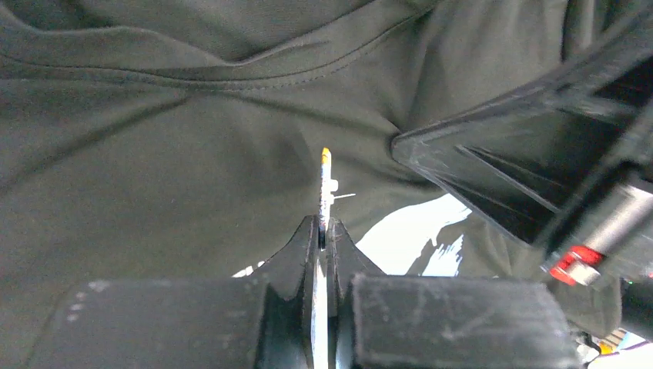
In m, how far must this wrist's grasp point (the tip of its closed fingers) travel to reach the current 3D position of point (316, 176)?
0.030

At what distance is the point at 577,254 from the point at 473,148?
0.179 feet

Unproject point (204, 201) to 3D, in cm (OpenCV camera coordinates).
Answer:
(-5.5, 0.7, 14.9)

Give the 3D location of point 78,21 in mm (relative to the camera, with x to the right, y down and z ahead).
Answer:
(-88, -58, 116)

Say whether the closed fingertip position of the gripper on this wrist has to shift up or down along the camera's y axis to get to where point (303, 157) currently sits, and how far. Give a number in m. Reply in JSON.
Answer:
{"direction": "up", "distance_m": 0.032}

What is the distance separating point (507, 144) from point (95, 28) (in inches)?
6.36

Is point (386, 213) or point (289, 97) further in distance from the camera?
point (386, 213)

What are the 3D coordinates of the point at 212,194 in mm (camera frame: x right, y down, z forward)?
(-51, 4, 150)

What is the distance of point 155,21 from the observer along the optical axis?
0.125m

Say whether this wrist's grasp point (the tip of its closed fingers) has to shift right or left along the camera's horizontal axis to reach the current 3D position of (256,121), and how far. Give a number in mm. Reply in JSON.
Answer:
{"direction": "left", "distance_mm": 28}

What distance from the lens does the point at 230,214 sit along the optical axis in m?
0.154

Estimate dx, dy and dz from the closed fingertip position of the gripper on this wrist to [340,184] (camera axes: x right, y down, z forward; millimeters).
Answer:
(10, -19, 24)

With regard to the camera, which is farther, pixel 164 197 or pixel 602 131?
pixel 164 197

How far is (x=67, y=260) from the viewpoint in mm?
131

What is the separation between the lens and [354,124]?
0.169 meters

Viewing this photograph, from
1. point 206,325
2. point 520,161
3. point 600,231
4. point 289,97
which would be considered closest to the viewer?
point 206,325

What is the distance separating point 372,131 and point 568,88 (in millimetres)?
87

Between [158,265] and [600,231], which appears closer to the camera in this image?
[600,231]

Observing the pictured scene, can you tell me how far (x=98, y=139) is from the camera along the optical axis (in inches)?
5.00

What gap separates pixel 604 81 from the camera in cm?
9.6

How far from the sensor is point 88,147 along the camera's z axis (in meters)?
0.126

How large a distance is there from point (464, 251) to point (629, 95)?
144mm

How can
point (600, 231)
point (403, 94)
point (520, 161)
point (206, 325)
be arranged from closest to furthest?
point (206, 325), point (600, 231), point (520, 161), point (403, 94)

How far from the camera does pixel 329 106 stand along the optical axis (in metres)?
0.162

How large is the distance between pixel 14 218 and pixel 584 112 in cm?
20.0

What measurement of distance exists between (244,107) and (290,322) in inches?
4.38

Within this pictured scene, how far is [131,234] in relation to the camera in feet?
0.456
